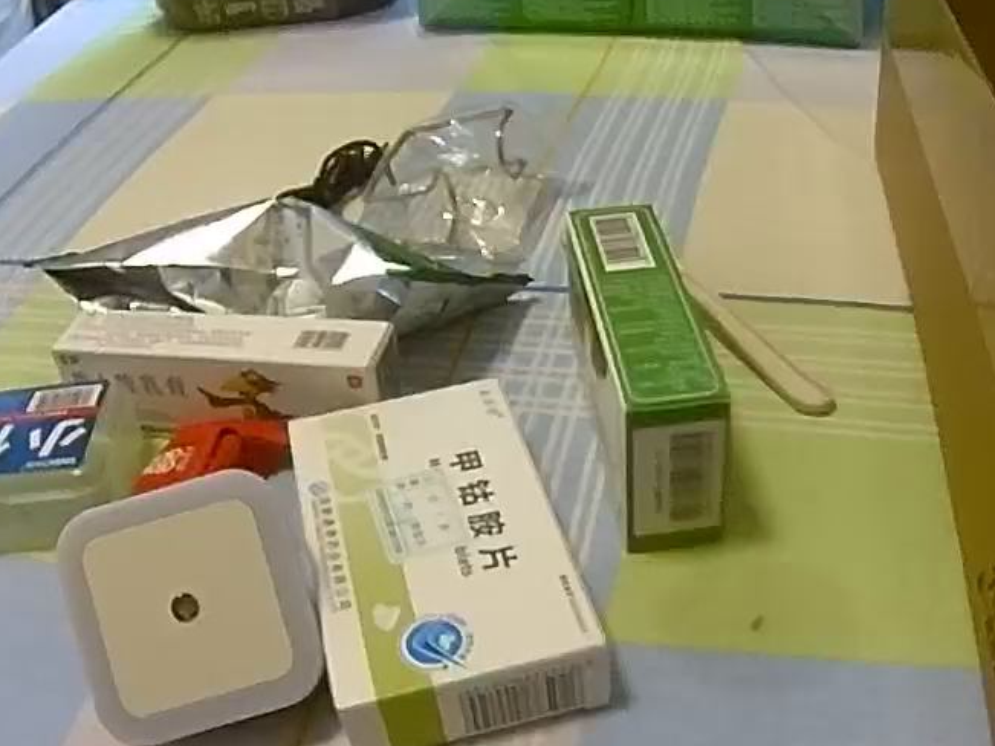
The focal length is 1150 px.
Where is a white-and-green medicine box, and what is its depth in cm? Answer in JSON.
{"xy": [453, 563], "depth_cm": 31.3}
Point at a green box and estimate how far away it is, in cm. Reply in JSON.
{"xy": [651, 372], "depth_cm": 32.2}
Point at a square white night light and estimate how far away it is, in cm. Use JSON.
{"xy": [185, 609], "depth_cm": 28.6}
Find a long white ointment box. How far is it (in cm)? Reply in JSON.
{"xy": [223, 364], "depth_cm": 36.9}
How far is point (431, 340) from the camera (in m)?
0.433
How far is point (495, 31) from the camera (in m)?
0.636
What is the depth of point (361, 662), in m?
0.288
